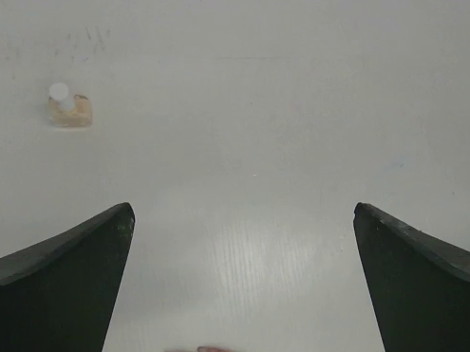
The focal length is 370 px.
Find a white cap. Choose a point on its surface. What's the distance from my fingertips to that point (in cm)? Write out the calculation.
Where the fingertips would meet: pixel (242, 210), depth ≈ 14.9 cm
White cap: pixel (60, 94), depth ≈ 31.6 cm
Forward = object depth − fingertip depth = 31.6 − 14.9 = 16.7 cm
Right of the fingertips ≈ -15.7 cm
Down from the fingertips ≈ -7.9 cm
Total distance = √(forward² + right² + down²) = √(16.7² + (-15.7)² + (-7.9)²) = 24.2 cm
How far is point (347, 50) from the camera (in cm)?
46.4
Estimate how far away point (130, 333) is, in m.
0.340
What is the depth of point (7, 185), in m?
0.343
